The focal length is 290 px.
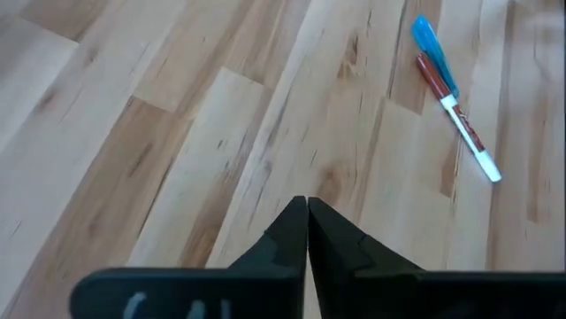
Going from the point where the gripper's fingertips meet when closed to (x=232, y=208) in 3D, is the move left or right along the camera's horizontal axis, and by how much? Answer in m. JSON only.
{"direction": "left", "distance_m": 0.046}

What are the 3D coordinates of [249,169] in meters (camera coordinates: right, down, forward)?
(-0.025, 0.005, 0.203)

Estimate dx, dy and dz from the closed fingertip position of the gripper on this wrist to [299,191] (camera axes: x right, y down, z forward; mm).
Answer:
(0, 2, 100)

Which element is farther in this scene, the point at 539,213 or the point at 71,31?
the point at 539,213

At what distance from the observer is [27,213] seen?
160mm

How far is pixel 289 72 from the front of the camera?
0.757 ft

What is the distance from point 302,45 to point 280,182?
0.388ft

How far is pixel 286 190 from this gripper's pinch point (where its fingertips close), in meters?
0.098

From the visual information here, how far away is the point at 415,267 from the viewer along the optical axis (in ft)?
0.201

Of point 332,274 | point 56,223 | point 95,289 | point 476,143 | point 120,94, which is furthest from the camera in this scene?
point 476,143

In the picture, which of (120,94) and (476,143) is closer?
(120,94)

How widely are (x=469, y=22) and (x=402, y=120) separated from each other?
6.46 inches

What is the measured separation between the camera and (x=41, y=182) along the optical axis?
16.5 centimetres

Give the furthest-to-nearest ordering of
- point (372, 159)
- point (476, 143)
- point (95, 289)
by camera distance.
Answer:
point (476, 143) → point (372, 159) → point (95, 289)

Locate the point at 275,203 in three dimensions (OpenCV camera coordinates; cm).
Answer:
(-0.7, 2.9, 20.2)

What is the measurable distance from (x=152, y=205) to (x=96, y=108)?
72mm

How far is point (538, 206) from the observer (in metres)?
0.277

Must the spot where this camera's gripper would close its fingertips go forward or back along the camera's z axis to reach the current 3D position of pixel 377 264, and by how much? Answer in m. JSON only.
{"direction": "back", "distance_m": 0.050}

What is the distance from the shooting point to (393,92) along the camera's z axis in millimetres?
258

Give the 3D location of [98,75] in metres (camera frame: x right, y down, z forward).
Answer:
(-0.123, -0.057, 0.188)

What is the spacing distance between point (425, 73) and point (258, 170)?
0.188 m

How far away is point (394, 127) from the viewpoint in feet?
0.815

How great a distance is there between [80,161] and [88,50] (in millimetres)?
76

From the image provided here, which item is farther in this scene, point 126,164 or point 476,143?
point 476,143

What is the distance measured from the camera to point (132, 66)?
0.195 meters

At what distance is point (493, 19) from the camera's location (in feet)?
1.073

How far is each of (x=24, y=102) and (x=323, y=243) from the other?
0.201 m
